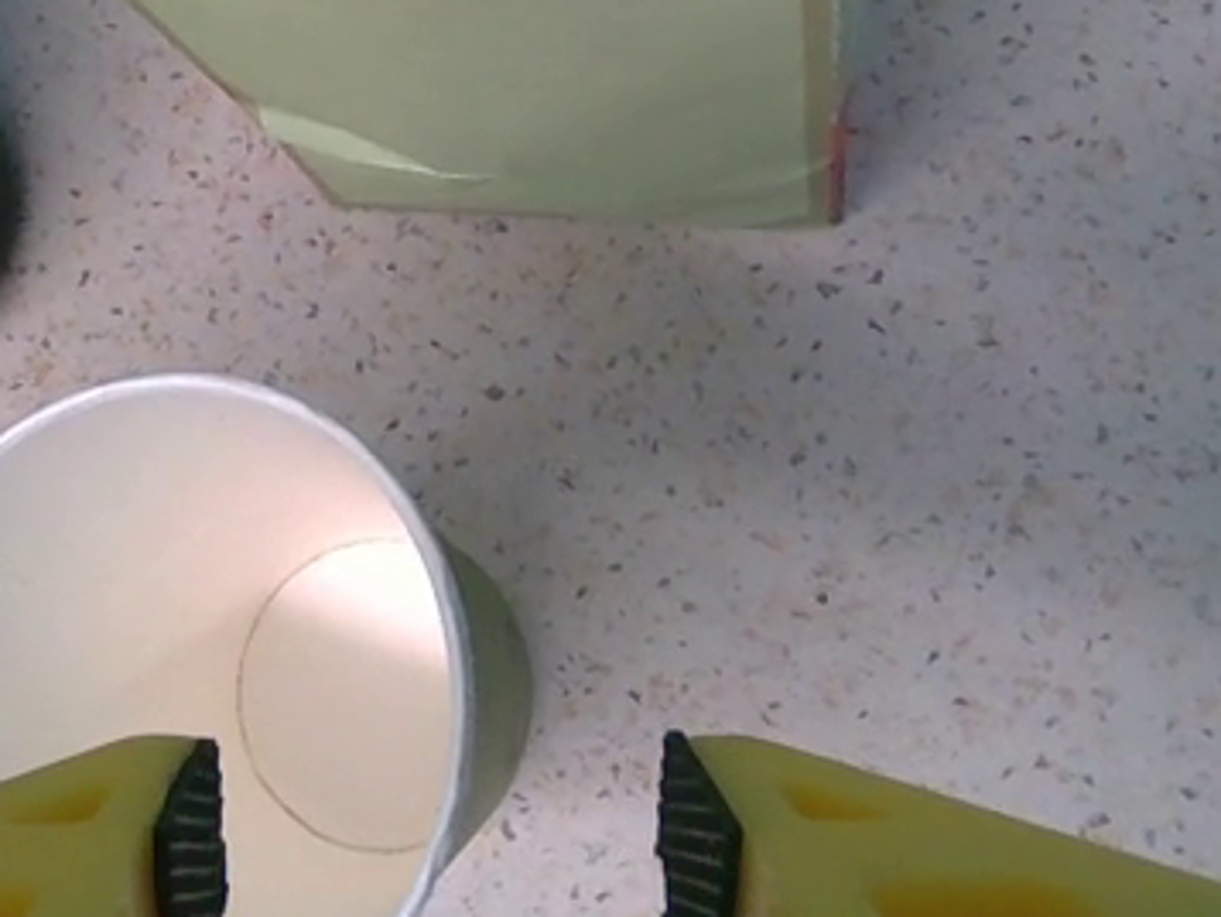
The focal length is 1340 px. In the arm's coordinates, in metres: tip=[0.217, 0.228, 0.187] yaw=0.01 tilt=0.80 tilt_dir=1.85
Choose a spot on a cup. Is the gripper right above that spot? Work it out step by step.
Cup: at (176, 556)
Where the gripper would land: (681, 747)
Error right in the image ≈ -0.084 m
Error up in the image ≈ 0.035 m
Image right, in the arm's axes = (cos(yaw), sin(yaw)) = (cos(0.01), sin(0.01)) = (1.000, 0.010)
Image up, in the arm's axes = (-sin(yaw), cos(yaw)) = (-0.010, 1.000)
Move = error right × image right + error up × image up = -0.084 × (1.000, 0.010) + 0.035 × (-0.010, 1.000) = (-0.084, 0.034) m
Goal = tip + move = (0.217, 0.228) + (-0.084, 0.034) = (0.133, 0.262) m
Distance to move = √((-0.084)² + 0.034²) = 0.091 m
Lined up (within 0.02 m)? 0.091 ≥ 0.02, so no
